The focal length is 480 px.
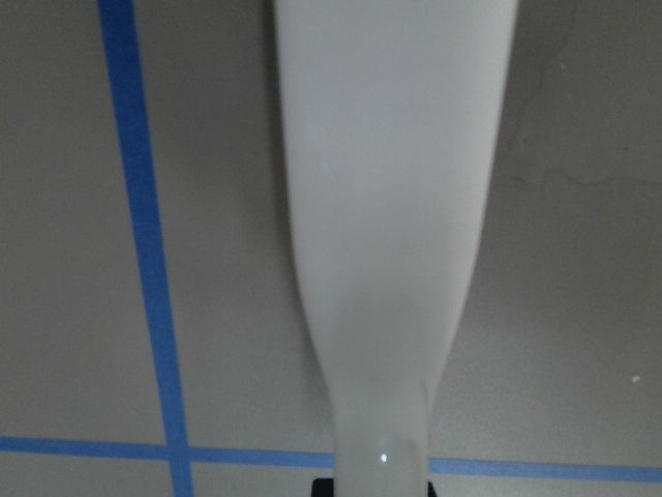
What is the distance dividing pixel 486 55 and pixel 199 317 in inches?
5.25

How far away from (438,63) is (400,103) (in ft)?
0.045

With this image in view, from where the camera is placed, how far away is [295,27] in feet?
0.422

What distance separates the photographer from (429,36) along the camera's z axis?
122 mm

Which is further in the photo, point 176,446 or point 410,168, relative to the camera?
point 176,446

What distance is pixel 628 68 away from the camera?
0.139 metres

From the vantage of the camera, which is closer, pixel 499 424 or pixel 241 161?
pixel 241 161

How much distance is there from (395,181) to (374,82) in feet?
0.089

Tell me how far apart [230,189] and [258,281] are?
3.6 cm

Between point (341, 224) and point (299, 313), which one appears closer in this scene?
point (341, 224)

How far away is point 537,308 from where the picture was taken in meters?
0.180

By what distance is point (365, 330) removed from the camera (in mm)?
147

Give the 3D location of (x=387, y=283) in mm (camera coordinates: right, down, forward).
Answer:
(16, 11, 143)

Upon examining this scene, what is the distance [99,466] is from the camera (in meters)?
0.226

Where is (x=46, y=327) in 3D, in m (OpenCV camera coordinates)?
(-0.112, 0.032, 0.187)

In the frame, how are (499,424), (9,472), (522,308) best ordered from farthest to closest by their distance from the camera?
(9,472)
(499,424)
(522,308)

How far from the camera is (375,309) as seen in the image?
145mm

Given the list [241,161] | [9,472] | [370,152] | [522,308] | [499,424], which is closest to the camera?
[370,152]

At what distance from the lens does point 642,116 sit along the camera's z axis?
0.146 m

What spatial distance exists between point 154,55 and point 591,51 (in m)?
0.126

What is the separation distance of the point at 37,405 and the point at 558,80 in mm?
237

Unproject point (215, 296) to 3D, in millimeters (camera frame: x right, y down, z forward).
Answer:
(-44, 19, 179)

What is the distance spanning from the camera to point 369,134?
130 mm
